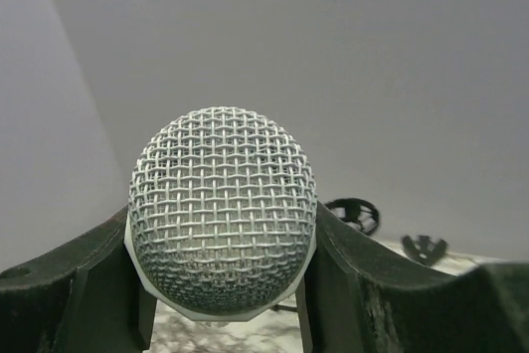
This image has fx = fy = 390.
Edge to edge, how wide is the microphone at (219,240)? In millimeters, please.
Best guess: 46 mm.
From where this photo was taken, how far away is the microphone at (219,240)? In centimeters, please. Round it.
8 cm.
